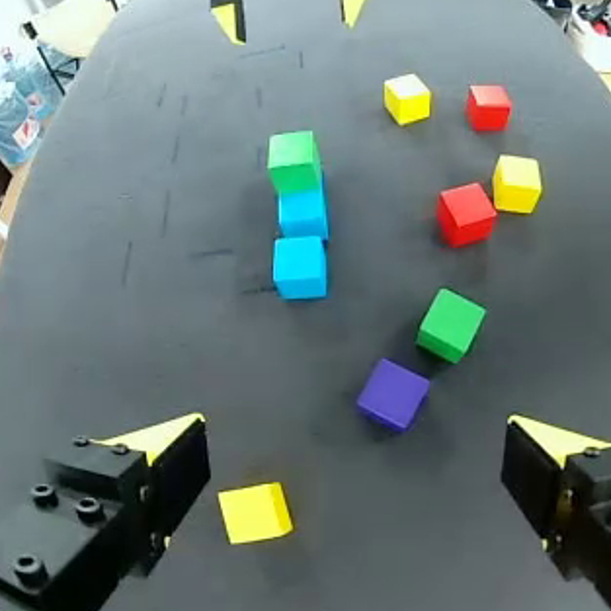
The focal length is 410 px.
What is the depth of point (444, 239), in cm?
29.1
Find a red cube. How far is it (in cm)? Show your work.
Location: (467, 215)
Opposite edges: (459, 188), (473, 241)
Size in the image = √((473 − 459)² + (241 − 188)²) = 55 px
Physical size ≈ 3.8 cm
Depth = focal length × physical size / size in the image = 410 × 3.8 / 55 = 28.3 cm
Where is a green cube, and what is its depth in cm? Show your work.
Location: (449, 323)
Opposite edges: (425, 314), (473, 338)
Size in the image = √((473 − 425)² + (338 − 314)²) = 54 px
Physical size ≈ 3.1 cm
Depth = focal length × physical size / size in the image = 410 × 3.1 / 54 = 23.5 cm
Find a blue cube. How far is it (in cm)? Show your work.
Location: (299, 254)
Opposite edges: (274, 268), (325, 268)
Size in the image = 325 − 274 = 51 px
Physical size ≈ 3.2 cm
Depth = focal length × physical size / size in the image = 410 × 3.2 / 51 = 25.7 cm
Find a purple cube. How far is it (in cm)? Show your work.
Location: (395, 391)
Opposite edges: (379, 422), (405, 370)
Size in the image = √((405 − 379)² + (422 − 370)²) = 58 px
Physical size ≈ 3.2 cm
Depth = focal length × physical size / size in the image = 410 × 3.2 / 58 = 22.6 cm
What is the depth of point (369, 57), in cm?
40.0
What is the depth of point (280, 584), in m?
0.190
